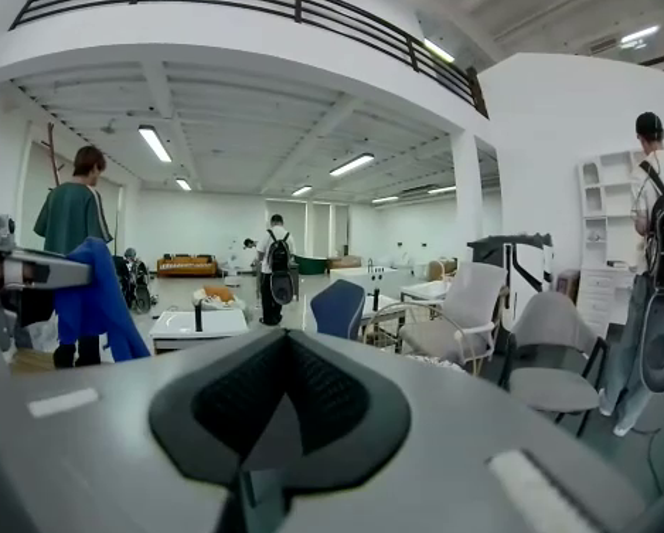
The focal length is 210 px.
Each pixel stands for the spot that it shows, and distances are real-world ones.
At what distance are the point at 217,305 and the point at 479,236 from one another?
3.501 metres

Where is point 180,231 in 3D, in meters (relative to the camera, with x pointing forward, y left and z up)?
(4.492, 3.810, 0.774)

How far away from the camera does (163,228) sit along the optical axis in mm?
4287

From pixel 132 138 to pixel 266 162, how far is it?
2562mm

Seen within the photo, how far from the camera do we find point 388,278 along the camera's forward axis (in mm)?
4774

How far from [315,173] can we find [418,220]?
9.772 ft

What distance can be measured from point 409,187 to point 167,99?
5255 millimetres

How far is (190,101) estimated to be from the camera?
1565 mm

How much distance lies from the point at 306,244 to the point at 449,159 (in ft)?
12.901

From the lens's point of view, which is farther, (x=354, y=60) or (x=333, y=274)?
(x=333, y=274)

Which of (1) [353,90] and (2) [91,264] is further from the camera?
(1) [353,90]

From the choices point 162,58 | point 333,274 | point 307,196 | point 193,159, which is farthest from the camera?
point 307,196

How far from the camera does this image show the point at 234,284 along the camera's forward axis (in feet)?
15.963

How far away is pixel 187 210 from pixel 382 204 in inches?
207.72

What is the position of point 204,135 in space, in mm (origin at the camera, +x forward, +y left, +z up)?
(2399, 1849, 1917)

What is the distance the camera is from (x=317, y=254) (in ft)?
18.881

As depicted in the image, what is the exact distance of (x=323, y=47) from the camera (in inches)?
45.39

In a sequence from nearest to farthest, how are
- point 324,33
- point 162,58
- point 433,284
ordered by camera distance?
1. point 162,58
2. point 324,33
3. point 433,284

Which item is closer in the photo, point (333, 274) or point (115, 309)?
point (115, 309)

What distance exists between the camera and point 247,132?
250.6 centimetres

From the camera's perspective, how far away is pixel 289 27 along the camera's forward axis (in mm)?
990

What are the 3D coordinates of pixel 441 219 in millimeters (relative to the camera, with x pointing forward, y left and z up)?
(5166, -2769, 1103)

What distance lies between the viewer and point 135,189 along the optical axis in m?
3.735
